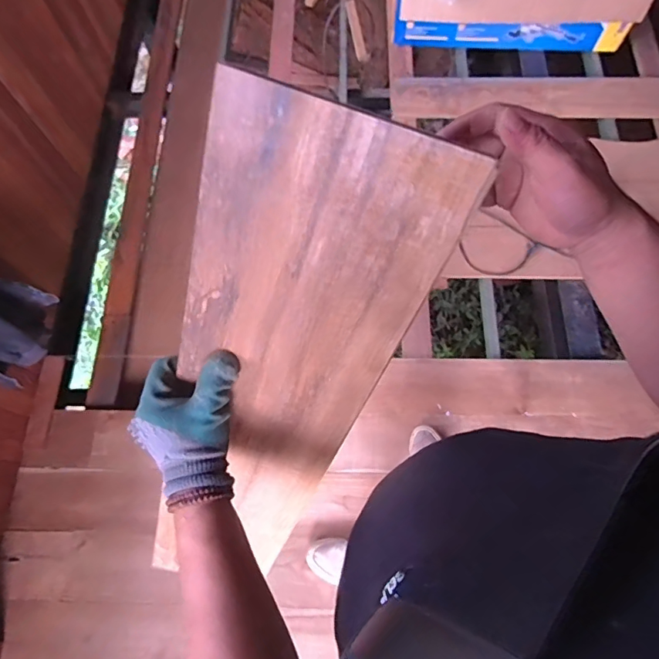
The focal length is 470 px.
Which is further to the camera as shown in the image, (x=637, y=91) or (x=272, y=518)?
(x=637, y=91)

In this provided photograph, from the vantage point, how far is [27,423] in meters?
1.365

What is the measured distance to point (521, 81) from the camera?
5.509 feet

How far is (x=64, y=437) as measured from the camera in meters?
1.341

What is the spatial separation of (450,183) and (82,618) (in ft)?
4.600

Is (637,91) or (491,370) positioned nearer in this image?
(491,370)

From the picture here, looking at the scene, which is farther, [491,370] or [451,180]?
[491,370]

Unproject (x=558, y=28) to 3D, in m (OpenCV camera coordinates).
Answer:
(0.822, -1.083, 1.676)

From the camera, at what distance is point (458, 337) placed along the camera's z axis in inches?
87.59

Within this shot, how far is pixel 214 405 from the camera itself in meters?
0.410

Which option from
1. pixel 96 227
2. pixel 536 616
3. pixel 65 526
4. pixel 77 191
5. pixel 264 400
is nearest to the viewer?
pixel 536 616

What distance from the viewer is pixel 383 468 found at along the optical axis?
1335mm

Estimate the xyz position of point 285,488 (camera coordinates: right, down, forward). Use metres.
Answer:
(-0.052, 0.186, 0.547)

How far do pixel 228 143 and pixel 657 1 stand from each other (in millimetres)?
1999

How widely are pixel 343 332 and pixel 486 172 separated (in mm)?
160

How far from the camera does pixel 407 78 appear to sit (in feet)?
5.909

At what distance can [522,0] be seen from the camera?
158.0 cm

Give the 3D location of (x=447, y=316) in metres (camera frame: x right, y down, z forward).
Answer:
(0.562, -0.061, 2.227)

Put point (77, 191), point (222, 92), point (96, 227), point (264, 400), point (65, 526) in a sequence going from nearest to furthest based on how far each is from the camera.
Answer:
point (222, 92)
point (264, 400)
point (65, 526)
point (77, 191)
point (96, 227)

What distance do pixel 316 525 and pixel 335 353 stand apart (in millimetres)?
996

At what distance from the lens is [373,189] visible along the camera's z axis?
296 mm

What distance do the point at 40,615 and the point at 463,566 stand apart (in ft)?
4.531

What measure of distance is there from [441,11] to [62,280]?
1567 millimetres
